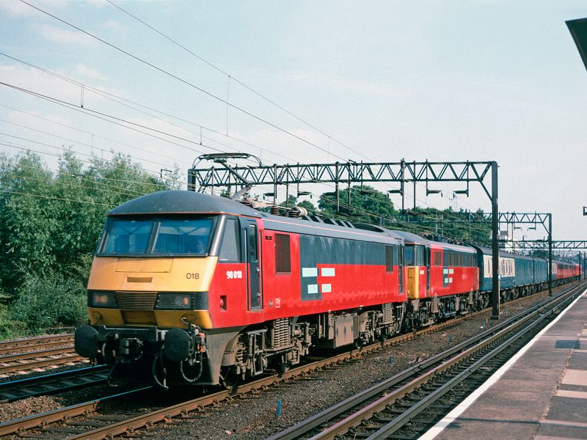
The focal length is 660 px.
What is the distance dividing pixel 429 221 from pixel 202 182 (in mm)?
16814

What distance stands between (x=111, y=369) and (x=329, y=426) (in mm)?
3997

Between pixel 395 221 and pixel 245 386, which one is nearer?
pixel 245 386

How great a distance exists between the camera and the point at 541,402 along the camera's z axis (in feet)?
36.0

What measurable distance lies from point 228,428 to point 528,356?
31.2 ft

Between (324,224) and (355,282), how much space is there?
7.93 feet

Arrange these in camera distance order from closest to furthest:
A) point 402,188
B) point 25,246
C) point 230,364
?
point 230,364
point 402,188
point 25,246

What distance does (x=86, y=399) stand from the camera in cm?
1205

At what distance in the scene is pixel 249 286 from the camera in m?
12.4

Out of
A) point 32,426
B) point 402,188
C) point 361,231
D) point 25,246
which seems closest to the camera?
point 32,426

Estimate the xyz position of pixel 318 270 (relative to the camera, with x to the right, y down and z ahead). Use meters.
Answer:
(0.60, 1.24, 16.04)

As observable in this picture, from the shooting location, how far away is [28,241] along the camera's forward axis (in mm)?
38385

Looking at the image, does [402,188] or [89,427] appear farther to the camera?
[402,188]

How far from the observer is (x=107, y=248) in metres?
12.0

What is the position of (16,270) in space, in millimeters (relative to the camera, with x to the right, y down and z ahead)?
(-16107, 2923, 38422)

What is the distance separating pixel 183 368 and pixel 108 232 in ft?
9.69

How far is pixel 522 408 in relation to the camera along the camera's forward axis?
34.6 feet

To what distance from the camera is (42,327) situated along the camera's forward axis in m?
30.8

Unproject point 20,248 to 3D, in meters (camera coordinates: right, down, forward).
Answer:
(-15.77, 1.64, 38.23)

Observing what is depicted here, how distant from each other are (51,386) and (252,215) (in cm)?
536

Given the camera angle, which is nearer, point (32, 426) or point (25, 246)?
point (32, 426)

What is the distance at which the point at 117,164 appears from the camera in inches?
1777

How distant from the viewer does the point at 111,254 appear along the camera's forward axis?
38.9 ft
